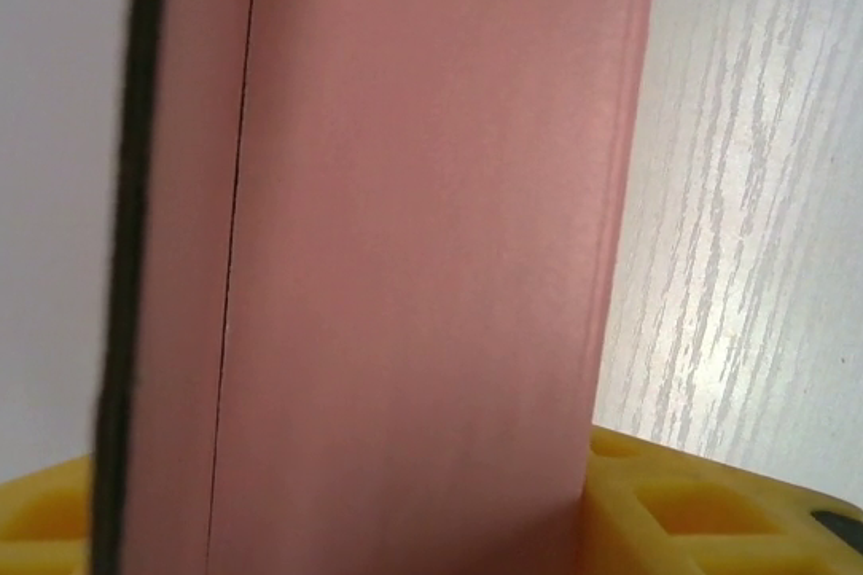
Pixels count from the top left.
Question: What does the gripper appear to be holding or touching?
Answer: A pink, box-like object

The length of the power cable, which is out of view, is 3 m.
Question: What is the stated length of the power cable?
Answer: 3 m

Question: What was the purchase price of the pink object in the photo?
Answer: The price of the pink object cannot be determined from the photo.

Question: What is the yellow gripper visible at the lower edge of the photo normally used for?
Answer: It is normally used for grasping and holding objects.

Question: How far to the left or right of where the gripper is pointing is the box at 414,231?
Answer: right by 0.2 cm

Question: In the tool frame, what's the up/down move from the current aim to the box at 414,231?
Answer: up by 4.5 cm

